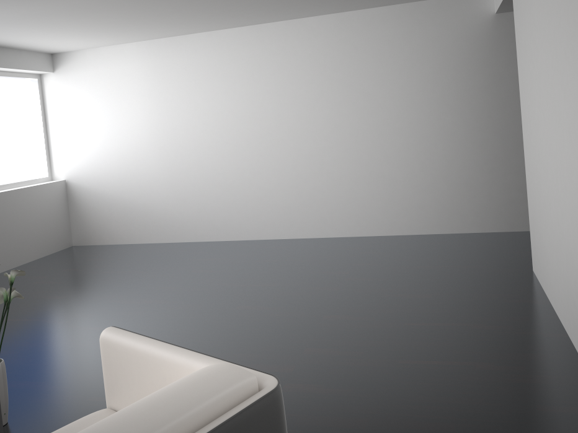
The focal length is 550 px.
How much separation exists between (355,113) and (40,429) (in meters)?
4.27

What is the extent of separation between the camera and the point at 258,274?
5087 millimetres

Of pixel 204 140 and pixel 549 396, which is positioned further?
pixel 204 140

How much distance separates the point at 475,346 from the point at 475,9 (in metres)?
3.71

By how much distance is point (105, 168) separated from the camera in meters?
6.93

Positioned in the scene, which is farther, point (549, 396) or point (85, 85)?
point (85, 85)

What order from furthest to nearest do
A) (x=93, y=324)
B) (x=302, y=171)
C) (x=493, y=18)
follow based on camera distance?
(x=302, y=171) > (x=493, y=18) > (x=93, y=324)

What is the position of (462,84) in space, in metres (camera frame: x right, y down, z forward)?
(1.82, -1.38, 5.57)

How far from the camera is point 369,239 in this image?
6014 mm

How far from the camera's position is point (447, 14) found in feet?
17.9

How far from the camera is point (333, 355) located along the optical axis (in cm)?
325

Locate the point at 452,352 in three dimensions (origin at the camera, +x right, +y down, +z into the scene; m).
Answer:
(0.90, 0.75, 3.14)

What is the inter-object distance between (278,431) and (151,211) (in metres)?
5.64

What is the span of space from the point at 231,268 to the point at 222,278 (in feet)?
1.05

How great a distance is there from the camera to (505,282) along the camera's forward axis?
13.7ft

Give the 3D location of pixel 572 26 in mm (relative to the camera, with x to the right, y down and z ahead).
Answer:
(1267, -844, 2339)

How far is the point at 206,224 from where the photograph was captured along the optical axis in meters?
6.68

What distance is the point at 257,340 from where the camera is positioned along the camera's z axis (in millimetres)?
3582

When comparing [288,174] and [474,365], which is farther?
[288,174]

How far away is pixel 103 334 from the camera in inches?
81.9

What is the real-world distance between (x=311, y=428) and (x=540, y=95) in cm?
234

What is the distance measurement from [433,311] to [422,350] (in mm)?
616

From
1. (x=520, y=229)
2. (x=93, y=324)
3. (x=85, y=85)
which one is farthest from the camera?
(x=85, y=85)
